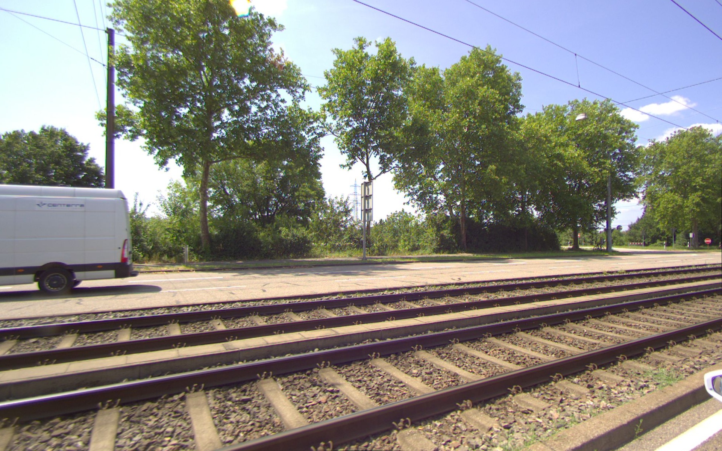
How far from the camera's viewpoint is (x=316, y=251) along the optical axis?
2626 cm

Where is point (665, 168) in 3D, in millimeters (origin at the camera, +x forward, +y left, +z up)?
(53175, -43321, 8167)

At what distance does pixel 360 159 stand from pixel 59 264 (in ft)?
72.6

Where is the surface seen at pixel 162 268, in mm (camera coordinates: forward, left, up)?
(10605, 5764, -1105)

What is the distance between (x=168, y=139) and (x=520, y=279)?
19.9m

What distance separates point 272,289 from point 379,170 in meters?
20.8

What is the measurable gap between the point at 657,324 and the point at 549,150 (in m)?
36.4

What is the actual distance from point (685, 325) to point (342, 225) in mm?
26417

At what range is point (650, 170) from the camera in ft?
186

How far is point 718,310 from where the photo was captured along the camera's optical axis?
24.9 feet

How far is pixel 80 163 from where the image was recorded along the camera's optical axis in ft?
109

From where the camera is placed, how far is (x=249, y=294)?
28.7 feet

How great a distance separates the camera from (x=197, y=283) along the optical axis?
36.0 ft

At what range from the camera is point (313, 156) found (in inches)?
830

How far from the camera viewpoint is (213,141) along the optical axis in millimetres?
18702

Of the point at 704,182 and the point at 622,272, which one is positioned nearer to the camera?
the point at 622,272

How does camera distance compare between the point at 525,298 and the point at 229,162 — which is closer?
the point at 525,298

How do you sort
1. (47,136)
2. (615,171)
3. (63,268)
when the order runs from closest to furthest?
(63,268) → (47,136) → (615,171)

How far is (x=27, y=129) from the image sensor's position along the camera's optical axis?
101ft

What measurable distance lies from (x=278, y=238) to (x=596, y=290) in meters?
19.7

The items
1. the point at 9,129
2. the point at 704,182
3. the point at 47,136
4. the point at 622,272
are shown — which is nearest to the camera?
the point at 622,272

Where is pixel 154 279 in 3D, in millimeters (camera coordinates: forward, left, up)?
(12353, 6970, -1633)

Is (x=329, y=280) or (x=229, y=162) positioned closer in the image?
(x=329, y=280)
